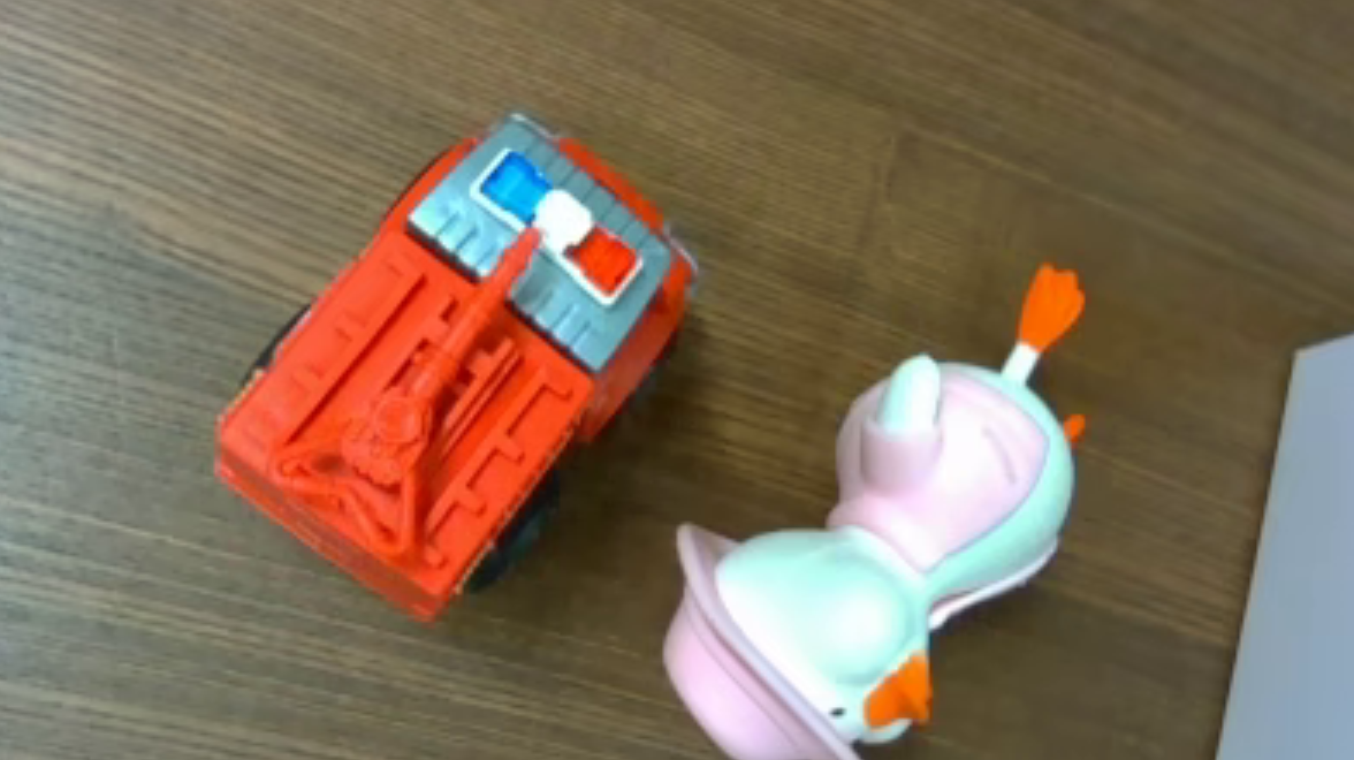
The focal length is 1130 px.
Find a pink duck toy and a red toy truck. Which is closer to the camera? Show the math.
Pink duck toy: at (885, 571), depth: about 22.7 cm
Red toy truck: at (457, 364), depth: about 17.9 cm
Depths: 17.9 < 22.7
Closer: red toy truck
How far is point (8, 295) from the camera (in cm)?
22.7
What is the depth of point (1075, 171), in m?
0.30
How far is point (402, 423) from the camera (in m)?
0.17
